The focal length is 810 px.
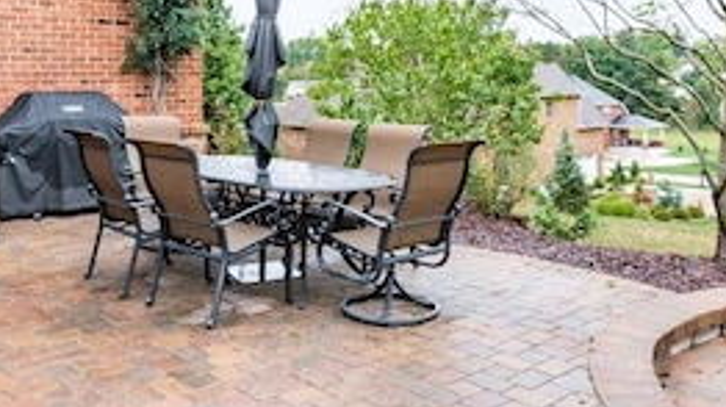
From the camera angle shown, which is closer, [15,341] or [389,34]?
[15,341]

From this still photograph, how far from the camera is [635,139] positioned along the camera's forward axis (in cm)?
6204

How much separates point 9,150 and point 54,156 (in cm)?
37

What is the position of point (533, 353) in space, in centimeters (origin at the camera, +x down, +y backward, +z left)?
(71, -413, -83)

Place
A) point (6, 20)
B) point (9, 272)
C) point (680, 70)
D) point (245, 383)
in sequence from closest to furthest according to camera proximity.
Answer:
1. point (245, 383)
2. point (9, 272)
3. point (6, 20)
4. point (680, 70)

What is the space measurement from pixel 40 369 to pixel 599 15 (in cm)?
585

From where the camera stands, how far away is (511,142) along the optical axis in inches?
371

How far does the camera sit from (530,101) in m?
9.53

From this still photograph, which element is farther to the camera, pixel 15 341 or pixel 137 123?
pixel 137 123

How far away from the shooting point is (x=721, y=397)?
13.5ft

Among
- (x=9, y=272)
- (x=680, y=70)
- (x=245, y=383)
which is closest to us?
(x=245, y=383)

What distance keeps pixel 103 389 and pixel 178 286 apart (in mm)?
1663

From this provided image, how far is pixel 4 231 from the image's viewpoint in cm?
663

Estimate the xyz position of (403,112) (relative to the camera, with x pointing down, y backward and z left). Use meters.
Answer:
(-1.11, -9.48, -0.46)

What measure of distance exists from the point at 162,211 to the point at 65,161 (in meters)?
3.01

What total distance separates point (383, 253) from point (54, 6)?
16.8ft

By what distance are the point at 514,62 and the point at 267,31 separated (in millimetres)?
4557

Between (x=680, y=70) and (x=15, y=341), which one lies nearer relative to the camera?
(x=15, y=341)

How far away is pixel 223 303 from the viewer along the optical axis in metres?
4.78

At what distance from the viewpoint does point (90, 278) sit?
5219 millimetres

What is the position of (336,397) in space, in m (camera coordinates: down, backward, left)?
(0.78, -3.49, 0.12)

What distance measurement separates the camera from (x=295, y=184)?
4743 millimetres

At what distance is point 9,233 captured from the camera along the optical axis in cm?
653
